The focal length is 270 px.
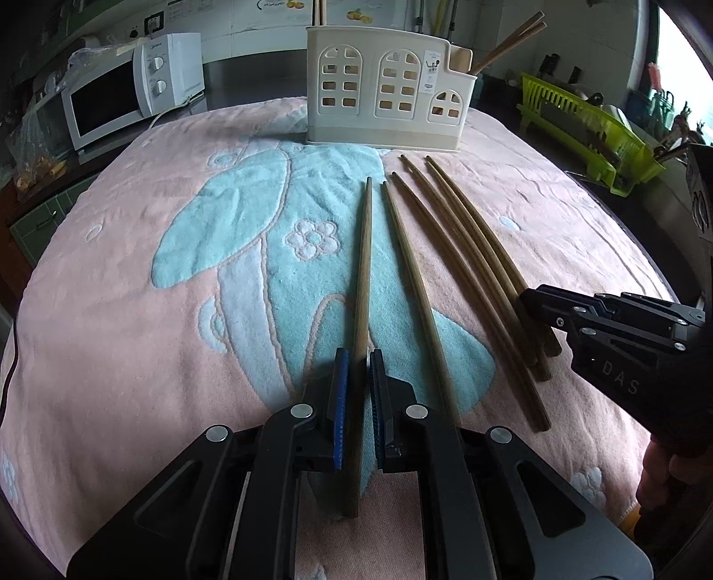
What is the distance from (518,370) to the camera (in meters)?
0.130

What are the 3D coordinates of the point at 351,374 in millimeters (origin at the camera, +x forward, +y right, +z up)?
(123, -3, -39)

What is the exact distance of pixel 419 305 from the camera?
5.94 inches

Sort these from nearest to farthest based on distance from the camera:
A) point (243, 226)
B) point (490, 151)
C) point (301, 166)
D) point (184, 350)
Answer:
point (184, 350) → point (243, 226) → point (301, 166) → point (490, 151)

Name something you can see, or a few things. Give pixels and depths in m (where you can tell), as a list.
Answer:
- white microwave (129,93)
- pink towel (133,312): 0.130 m
- green dish rack (588,125)
- cream utensil holder (387,89): 0.237 m

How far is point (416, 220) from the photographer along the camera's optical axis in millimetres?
205

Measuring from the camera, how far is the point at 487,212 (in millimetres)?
225

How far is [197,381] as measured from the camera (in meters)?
0.113

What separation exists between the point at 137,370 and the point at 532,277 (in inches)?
10.47

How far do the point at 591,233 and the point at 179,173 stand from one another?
0.480 metres

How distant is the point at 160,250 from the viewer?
0.538 ft

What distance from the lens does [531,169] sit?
0.318 m

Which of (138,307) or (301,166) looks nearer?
(138,307)

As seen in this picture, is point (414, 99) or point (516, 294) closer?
point (516, 294)

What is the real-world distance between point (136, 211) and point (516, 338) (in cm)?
32.7

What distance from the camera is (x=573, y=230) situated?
0.760ft

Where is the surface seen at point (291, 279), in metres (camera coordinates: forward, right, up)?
(0.160, -0.040, 0.005)

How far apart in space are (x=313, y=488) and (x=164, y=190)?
0.927ft
